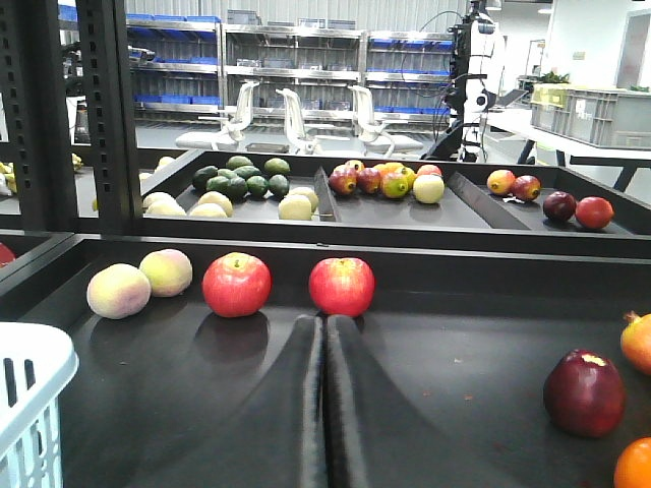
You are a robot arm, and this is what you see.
Point (216, 326) appears at a camera distance of 28.2 inches.
From the camera's viewpoint, the farther of point (555, 211) and point (81, 413) is point (555, 211).
Seen from the camera, point (247, 159) lies at a depth of 61.5 inches.
The image puts point (113, 17) at a depth of 31.0 inches.
The camera is separated from point (582, 146) by 83.6 inches.
Point (70, 161) is at a depth of 35.4 inches.
Measured in 3D, the distance from point (70, 161) to point (216, 326) is 17.0 inches.
